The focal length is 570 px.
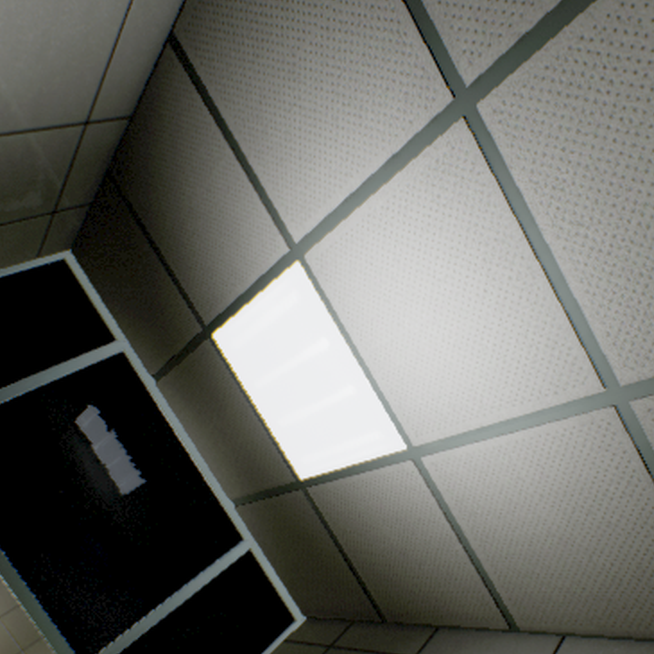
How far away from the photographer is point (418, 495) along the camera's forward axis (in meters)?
2.56

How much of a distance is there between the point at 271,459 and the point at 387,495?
90 centimetres

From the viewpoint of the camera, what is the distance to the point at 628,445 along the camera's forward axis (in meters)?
1.73

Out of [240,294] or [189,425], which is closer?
[240,294]

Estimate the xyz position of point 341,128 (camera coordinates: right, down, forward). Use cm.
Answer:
(6, -68, 211)

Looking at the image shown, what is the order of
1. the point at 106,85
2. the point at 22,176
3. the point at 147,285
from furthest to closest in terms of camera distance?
the point at 147,285, the point at 22,176, the point at 106,85

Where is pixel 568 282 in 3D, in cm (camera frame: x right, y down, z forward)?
(74, -13, 170)

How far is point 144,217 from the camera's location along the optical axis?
3.28 meters

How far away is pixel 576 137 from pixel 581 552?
1.47 m

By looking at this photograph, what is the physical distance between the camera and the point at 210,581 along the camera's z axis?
376cm

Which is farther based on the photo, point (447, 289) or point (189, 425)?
point (189, 425)

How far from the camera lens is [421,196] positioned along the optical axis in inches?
77.6

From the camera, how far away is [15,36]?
7.24ft

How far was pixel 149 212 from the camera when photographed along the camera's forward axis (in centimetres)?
322

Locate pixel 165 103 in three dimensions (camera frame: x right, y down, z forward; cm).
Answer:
(-68, -95, 276)

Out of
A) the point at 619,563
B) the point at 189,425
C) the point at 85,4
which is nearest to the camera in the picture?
the point at 619,563

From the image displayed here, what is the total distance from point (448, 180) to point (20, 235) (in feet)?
8.80

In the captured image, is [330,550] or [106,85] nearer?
[106,85]

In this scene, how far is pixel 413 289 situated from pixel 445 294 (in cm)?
14

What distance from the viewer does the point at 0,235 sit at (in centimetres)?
343

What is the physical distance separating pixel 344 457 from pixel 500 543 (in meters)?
0.89

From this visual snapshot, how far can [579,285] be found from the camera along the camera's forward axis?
167 cm

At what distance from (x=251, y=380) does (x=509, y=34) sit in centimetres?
211
